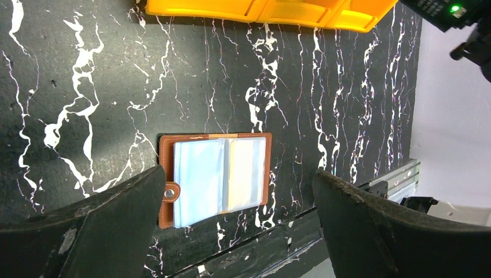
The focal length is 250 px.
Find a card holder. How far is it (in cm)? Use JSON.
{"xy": [258, 140], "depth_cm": 33.7}
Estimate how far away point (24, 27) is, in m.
0.19
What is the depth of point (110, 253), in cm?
8.7
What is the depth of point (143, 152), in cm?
25.9
